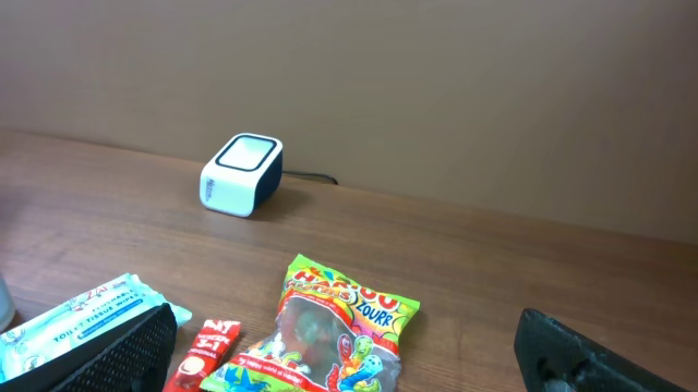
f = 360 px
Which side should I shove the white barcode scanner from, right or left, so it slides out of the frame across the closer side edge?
Right.
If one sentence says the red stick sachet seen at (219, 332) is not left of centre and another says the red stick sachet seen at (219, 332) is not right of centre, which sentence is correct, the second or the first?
The second.
